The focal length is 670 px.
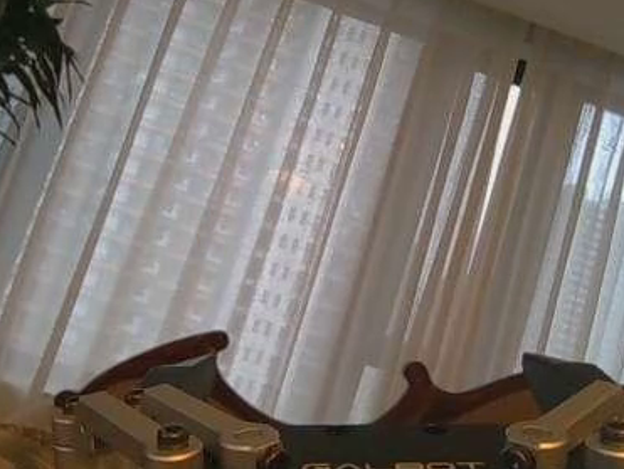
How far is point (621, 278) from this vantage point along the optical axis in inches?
101.02

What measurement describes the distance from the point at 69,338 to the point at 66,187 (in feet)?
1.73

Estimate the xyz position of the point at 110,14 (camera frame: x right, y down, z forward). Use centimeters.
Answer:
(-73.8, -81.0, 242.6)

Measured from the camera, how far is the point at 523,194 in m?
2.56

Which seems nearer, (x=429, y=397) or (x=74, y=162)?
(x=429, y=397)

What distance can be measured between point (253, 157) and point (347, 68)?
19.62 inches

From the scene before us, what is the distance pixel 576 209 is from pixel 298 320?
46.47 inches

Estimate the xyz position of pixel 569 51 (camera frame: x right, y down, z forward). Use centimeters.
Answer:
(104.8, -74.8, 262.5)

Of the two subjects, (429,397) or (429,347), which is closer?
(429,397)

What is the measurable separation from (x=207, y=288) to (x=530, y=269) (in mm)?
1227

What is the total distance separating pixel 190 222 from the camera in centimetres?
239.0

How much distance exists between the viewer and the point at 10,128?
7.747 feet

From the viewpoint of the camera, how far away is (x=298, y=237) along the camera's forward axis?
242.6cm

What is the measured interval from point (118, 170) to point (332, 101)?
81.7cm

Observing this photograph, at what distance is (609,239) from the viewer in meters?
2.58

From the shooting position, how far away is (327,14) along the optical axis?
8.232 feet

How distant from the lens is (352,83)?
2497 mm

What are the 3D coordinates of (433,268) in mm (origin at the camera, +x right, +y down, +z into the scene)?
(457, 124, 2480)

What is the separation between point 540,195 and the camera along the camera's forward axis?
256.9 centimetres

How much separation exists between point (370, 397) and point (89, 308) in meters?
1.04

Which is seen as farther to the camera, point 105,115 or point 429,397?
point 105,115
